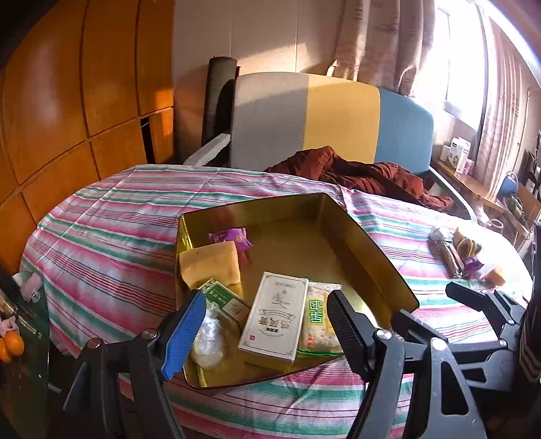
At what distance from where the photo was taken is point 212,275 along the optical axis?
0.25 m

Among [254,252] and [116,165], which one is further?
[116,165]

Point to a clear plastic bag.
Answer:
[210, 341]

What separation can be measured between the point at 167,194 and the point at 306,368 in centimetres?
49.0

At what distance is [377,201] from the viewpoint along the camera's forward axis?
0.49 meters

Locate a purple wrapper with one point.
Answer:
(232,236)

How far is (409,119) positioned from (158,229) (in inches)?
48.33

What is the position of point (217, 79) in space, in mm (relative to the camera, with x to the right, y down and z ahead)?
(-273, -884, 903)

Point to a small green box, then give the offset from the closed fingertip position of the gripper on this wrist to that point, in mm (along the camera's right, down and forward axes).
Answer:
(223, 297), offset (-49, 37, 101)

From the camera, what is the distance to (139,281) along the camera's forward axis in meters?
0.28

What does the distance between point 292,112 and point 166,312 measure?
3.273 feet

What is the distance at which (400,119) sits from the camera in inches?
31.25

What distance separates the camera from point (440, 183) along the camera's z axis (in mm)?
780

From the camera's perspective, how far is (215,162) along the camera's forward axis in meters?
1.09

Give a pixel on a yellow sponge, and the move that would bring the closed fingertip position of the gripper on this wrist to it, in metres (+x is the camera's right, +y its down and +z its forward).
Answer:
(210, 267), offset (-0.068, 0.004, 0.117)

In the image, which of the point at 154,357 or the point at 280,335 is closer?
the point at 154,357

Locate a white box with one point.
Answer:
(274, 317)

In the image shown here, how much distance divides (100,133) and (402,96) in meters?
1.51

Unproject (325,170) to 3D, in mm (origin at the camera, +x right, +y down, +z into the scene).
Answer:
(200, -221, 661)

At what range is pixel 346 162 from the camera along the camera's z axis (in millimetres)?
643

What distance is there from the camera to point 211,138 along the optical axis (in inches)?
42.04

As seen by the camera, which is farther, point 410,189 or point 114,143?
point 114,143
